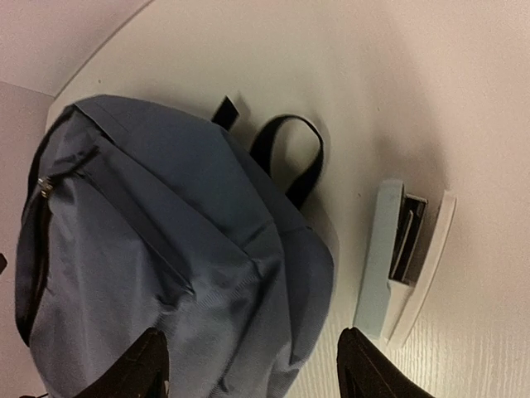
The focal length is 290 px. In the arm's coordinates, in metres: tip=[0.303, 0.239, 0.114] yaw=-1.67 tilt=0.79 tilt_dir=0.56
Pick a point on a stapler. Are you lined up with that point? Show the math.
Stapler: pixel (397, 265)
Spot straight below the gripper: (347, 287)
Error right in the picture ≈ 0.037 m
Error up in the picture ≈ 0.018 m
Picture right, in the arm's axes = (cos(yaw), sin(yaw)) = (cos(-1.67), sin(-1.67)) = (-0.099, -0.995)
Picture up, in the arm's axes = (-sin(yaw), cos(yaw)) = (0.995, -0.099)
Move = error right · picture right + error up · picture up = 0.037 · (-0.099, -0.995) + 0.018 · (0.995, -0.099) = (0.014, -0.039) m
Goal = tip + move = (0.303, 0.239) + (0.014, -0.039) = (0.317, 0.200) m
Length of the move = √(0.014² + (-0.039)²) = 0.041 m
Lined up (within 0.02 m)? 0.041 ≥ 0.02, so no
